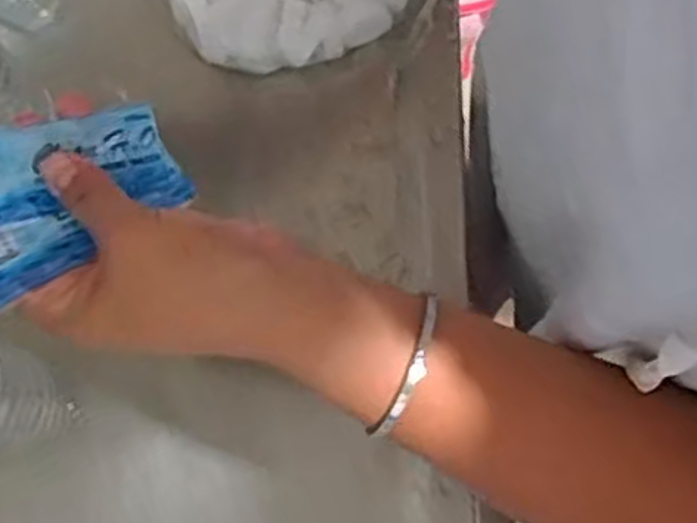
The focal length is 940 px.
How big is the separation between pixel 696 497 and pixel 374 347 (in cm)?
13.8

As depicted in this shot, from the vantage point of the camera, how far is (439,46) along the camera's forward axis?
0.518m

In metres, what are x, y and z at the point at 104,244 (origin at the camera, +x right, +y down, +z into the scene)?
(-0.090, -0.007, 0.357)

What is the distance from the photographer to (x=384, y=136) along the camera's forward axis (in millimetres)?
514

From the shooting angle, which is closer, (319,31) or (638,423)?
(638,423)

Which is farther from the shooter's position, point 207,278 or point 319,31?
point 319,31

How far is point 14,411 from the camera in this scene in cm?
45.6

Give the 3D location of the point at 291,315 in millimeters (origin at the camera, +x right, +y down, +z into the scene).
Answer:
(-20, 19, 343)

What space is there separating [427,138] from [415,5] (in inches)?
3.24

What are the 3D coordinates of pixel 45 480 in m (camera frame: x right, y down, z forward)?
(-0.192, 0.139, 0.627)

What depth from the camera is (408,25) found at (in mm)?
528

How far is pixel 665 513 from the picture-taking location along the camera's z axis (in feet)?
1.159

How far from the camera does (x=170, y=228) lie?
0.350 metres

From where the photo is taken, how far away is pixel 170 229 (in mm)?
349

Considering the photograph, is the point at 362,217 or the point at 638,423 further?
the point at 362,217

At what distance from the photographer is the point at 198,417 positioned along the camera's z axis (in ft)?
1.685

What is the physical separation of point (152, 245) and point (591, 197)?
0.517ft

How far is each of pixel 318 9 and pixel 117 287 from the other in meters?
0.224

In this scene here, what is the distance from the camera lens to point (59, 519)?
0.617 metres

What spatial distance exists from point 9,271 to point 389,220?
204mm

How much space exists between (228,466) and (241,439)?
15 millimetres
